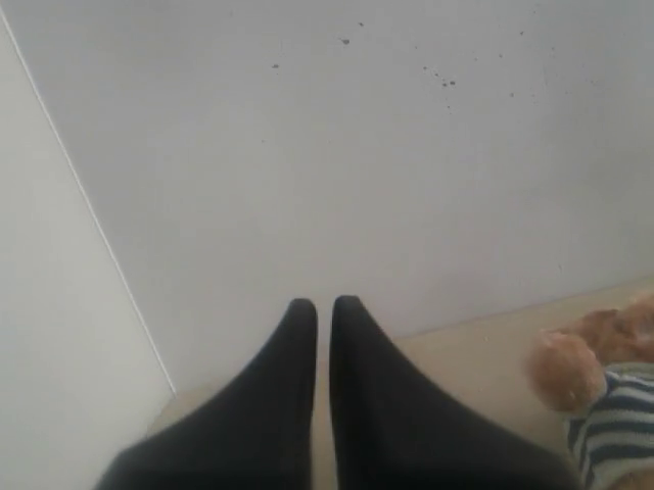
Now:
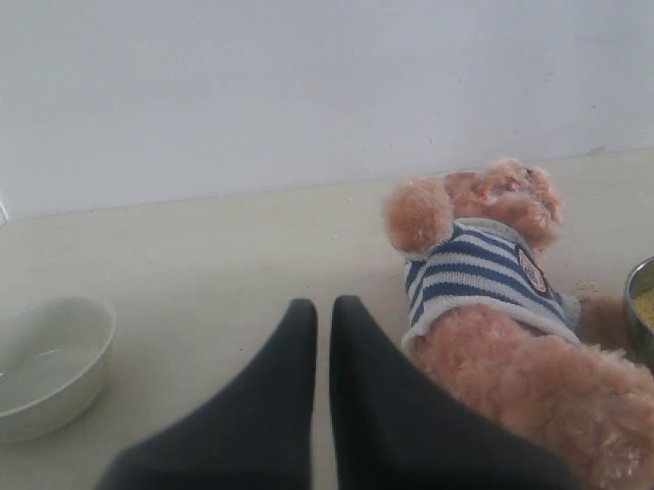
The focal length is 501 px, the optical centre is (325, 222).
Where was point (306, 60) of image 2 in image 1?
[417, 214]
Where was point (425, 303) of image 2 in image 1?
[595, 470]
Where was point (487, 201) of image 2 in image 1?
[638, 341]
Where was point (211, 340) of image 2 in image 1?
out of view
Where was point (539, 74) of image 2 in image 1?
out of view
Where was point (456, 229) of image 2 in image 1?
[610, 380]
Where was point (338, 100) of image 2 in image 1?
[454, 243]
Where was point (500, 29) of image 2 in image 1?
[604, 151]
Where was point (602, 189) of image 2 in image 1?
out of view
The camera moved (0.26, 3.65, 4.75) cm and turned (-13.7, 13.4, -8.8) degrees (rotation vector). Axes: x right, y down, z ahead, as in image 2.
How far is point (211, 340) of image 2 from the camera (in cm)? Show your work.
Same point in image 1: out of view, so can't triangulate
Depth ≈ 45.1 cm
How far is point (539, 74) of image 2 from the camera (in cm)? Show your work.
Same point in image 1: out of view, so can't triangulate
Depth ≈ 68.8 cm
